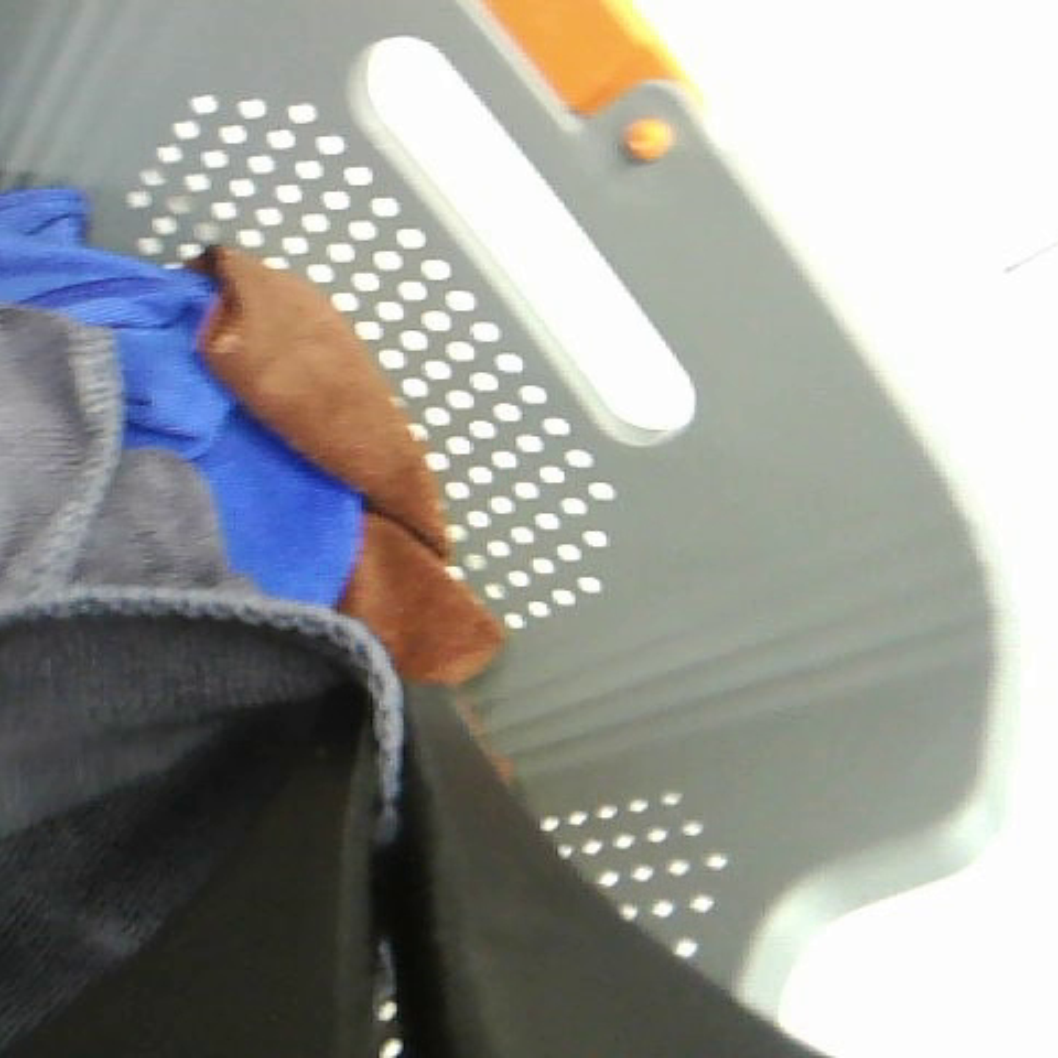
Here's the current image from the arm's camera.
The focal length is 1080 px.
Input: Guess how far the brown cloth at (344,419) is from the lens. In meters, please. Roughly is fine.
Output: 0.29 meters.
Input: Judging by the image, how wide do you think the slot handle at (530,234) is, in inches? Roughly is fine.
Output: Probably around 1 inch.
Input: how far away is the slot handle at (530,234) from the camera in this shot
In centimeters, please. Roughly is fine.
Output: Estimated at 26 centimeters.
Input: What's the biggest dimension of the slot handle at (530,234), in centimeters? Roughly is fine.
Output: It's about 12 centimeters long.
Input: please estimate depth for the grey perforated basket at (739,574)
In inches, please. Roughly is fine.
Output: It's roughly 10 inches from the lens.
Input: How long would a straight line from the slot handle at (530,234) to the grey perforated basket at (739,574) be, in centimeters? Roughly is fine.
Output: Just about 10 centimeters.
